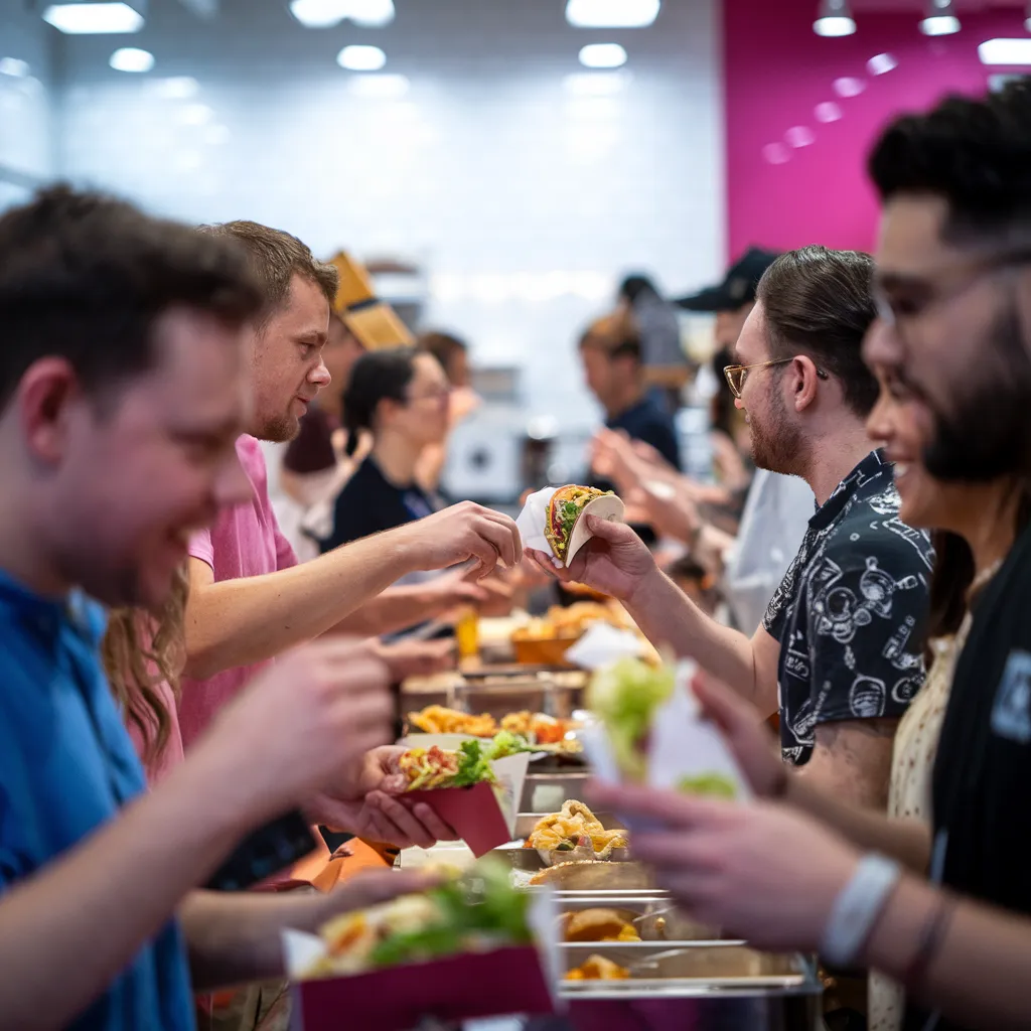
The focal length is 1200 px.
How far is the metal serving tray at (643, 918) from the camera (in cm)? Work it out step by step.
Opposite edges: (561, 935), (721, 935)
Physical size ≈ 22.8 cm
Apparent size = 721 - 561 = 160 px
Depth = focal length · physical size / apparent size = 1200 · 22.8 / 160 = 171.0 cm
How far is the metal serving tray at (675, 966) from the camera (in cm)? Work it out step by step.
Opposite edges: (566, 971), (813, 968)
Physical size ≈ 30.1 cm
Apparent size = √((813 - 566)² + (971 - 968)²) = 247 px
Depth = focal length · physical size / apparent size = 1200 · 30.1 / 247 = 146.2 cm
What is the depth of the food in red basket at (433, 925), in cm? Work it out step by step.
Opposite edges: (321, 932), (530, 897)
Physical size ≈ 19.3 cm
Apparent size = √((530 - 321)² + (932 - 897)²) = 212 px
Depth = focal length · physical size / apparent size = 1200 · 19.3 / 212 = 109.2 cm
